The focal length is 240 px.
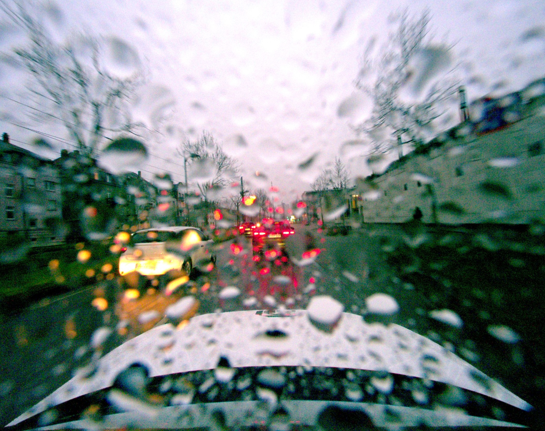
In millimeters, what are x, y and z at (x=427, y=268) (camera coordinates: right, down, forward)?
(3414, 1162, 5380)

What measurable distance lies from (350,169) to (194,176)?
53.0 feet

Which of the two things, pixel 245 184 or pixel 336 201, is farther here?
pixel 336 201

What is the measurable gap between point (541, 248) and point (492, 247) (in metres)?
1.39

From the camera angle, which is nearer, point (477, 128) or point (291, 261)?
point (477, 128)

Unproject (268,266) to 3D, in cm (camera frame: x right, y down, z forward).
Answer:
(-14, 189, 926)

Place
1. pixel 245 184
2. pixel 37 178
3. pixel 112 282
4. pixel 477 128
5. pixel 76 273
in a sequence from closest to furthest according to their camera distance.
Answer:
pixel 477 128, pixel 112 282, pixel 76 273, pixel 245 184, pixel 37 178

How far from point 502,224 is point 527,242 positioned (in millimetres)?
5715

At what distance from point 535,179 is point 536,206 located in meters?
1.18

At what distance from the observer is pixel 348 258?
8527mm

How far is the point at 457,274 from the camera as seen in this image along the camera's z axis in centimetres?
454

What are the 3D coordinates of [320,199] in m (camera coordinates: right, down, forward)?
(6.49, -2.15, 33.32)

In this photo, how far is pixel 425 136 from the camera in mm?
3997

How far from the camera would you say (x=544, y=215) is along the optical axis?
10.7m

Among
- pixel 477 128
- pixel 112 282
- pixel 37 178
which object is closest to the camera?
pixel 477 128

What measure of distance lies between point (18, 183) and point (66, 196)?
13.5m

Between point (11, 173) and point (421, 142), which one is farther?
point (11, 173)

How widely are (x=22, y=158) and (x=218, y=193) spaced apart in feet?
113

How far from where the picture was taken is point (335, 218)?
1830 inches

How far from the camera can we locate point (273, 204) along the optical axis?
9.52 meters

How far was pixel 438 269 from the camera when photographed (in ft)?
16.9

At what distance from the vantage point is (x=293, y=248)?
9.36m

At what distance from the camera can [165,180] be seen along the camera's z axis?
117ft
